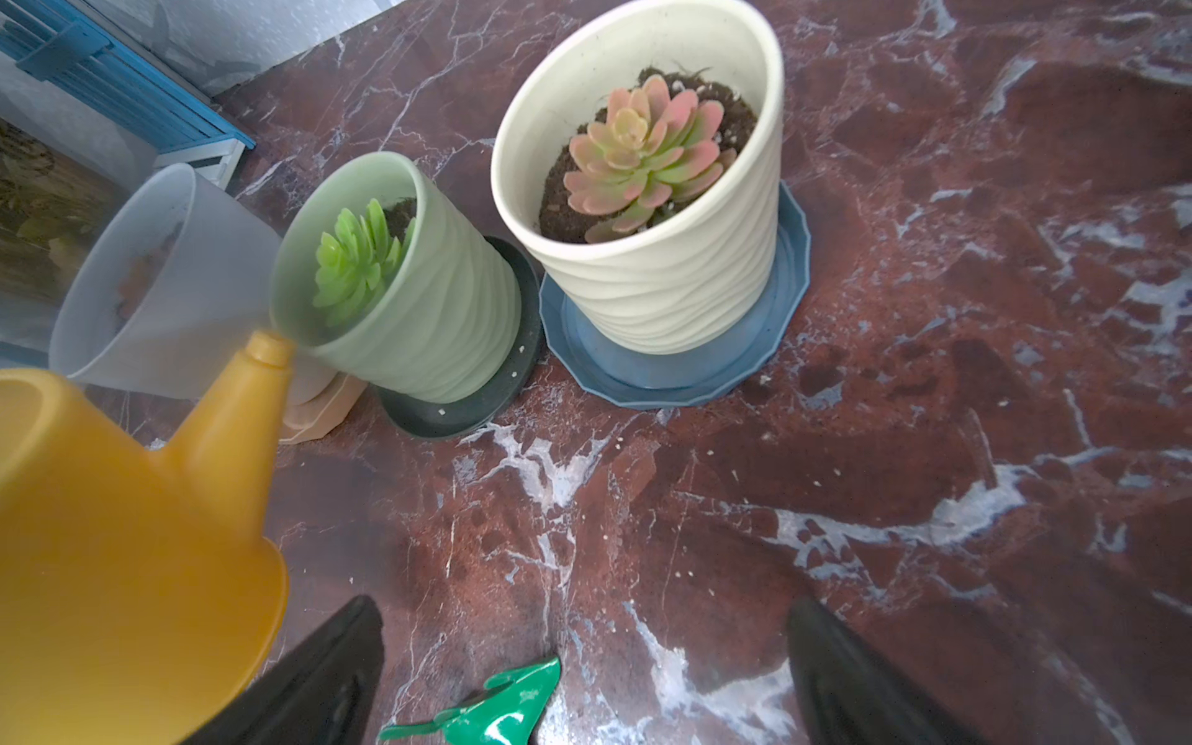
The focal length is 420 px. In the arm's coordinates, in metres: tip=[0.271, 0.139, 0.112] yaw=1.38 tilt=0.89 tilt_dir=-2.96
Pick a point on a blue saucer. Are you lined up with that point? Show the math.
Blue saucer: at (631, 379)
Spot straight below the gripper: (682, 577)
Offset right in the image ≈ -0.019 m
Offset up in the image ≈ 0.089 m
Image right, in the arm's axes = (cos(yaw), sin(yaw)) = (cos(1.38), sin(1.38)) = (0.190, 0.982)
Image up, in the arm's axes = (-sin(yaw), cos(yaw)) = (-0.982, 0.190)
Move = offset right × image right + offset up × image up = -0.019 × (0.190, 0.982) + 0.089 × (-0.982, 0.190) = (-0.091, -0.002) m
Goal = tip + move = (0.271, 0.139) + (-0.091, -0.002) = (0.180, 0.137) m
Distance to move = √((-0.091)² + (-0.002)²) = 0.091 m
Lined up (within 0.02 m)? 0.091 ≥ 0.02, so no
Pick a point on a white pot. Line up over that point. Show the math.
White pot: at (200, 311)
Spot straight below the gripper: (682, 577)
Offset right in the image ≈ -0.223 m
Offset up in the image ≈ 0.120 m
Image right, in the arm's axes = (cos(yaw), sin(yaw)) = (cos(1.38), sin(1.38)) = (0.190, 0.982)
Image up, in the arm's axes = (-sin(yaw), cos(yaw)) = (-0.982, 0.190)
Move = offset right × image right + offset up × image up = -0.223 × (0.190, 0.982) + 0.120 × (-0.982, 0.190) = (-0.160, -0.196) m
Goal = tip + move = (0.271, 0.139) + (-0.160, -0.196) = (0.111, -0.057) m
Distance to move = √((-0.160)² + (-0.196)²) = 0.253 m
Lined up before moving (within 0.02 m)? 0.253 ≥ 0.02, so no
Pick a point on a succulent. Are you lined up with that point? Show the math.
Succulent: at (647, 156)
Spot straight below the gripper: (682, 577)
Offset right in the image ≈ 0.016 m (as if seen from straight overhead; perspective puts the point's pixel left of the landing spot)
Offset up in the image ≈ 0.138 m
Image right, in the arm's axes = (cos(yaw), sin(yaw)) = (cos(1.38), sin(1.38)) = (0.190, 0.982)
Image up, in the arm's axes = (-sin(yaw), cos(yaw)) = (-0.982, 0.190)
Move = offset right × image right + offset up × image up = 0.016 × (0.190, 0.982) + 0.138 × (-0.982, 0.190) = (-0.132, 0.042) m
Goal = tip + move = (0.271, 0.139) + (-0.132, 0.042) = (0.139, 0.181) m
Distance to move = √((-0.132)² + 0.042²) = 0.139 m
Lined up (within 0.02 m)? 0.139 ≥ 0.02, so no
